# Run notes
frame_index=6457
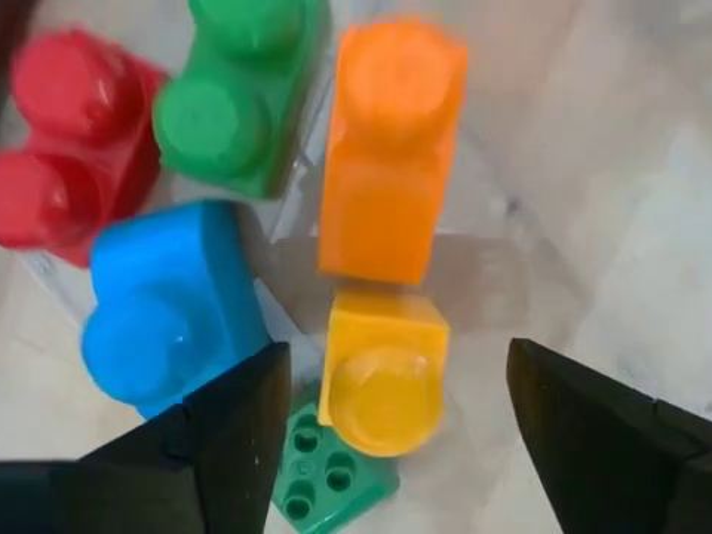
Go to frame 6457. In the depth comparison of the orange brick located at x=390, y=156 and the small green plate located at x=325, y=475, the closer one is the orange brick.
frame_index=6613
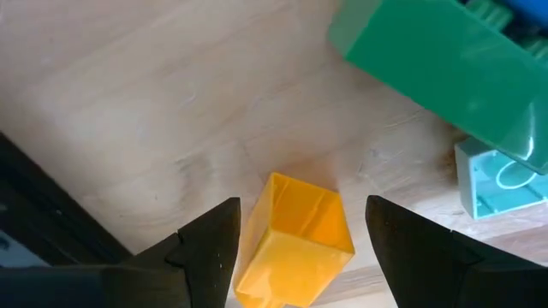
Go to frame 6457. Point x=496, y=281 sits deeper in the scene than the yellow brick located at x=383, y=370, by 5.2 cm.
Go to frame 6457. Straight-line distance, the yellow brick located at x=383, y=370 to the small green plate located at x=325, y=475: 5.5 cm.
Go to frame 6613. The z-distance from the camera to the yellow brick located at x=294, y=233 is 8.3 cm.
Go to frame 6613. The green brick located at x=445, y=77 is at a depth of 5.3 cm.
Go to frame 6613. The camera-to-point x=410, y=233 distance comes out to 7.6 cm.
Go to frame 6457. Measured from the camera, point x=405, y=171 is 11.6 cm away.
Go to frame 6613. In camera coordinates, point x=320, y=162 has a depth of 10.1 cm.
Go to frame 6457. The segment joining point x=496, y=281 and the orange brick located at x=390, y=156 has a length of 6.5 cm.
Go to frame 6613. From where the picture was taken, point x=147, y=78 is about 8.5 cm away.
